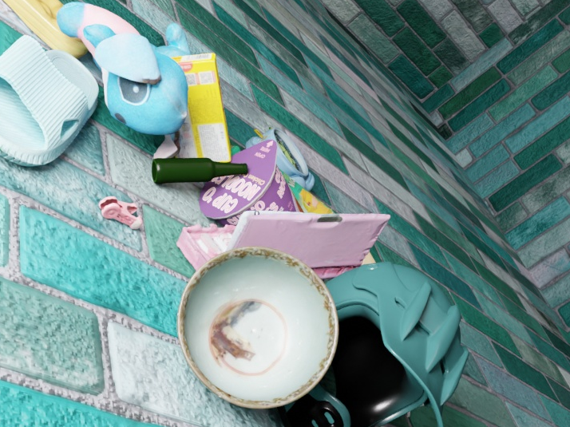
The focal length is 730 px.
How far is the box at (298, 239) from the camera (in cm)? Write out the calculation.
Opposite edges: (178, 241), (374, 245)
Real size ≈ 23.7 cm
Apparent size = √((374 − 178)² + (245 − 241)²) = 196 px
Depth = focal length × real size ÷ apparent size = 730 × 23.7 ÷ 196 = 88.3 cm
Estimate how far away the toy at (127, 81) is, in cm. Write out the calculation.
Opposite edges: (81, 2), (173, 156)
Real size ≈ 21.7 cm
Apparent size = √((173 − 81)² + (156 − 2)²) = 179 px
Depth = focal length × real size ÷ apparent size = 730 × 21.7 ÷ 179 = 88.5 cm
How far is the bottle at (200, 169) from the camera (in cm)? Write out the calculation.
Opposite edges: (151, 171), (247, 167)
Real size ≈ 12.3 cm
Apparent size = √((247 − 151)² + (171 − 167)²) = 96 px
Depth = focal length × real size ÷ apparent size = 730 × 12.3 ÷ 96 = 93.5 cm
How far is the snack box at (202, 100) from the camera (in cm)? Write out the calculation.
Opposite edges: (199, 53), (204, 157)
Real size ≈ 13.8 cm
Apparent size = √((204 − 199)² + (157 − 53)²) = 104 px
Depth = focal length × real size ÷ apparent size = 730 × 13.8 ÷ 104 = 96.9 cm
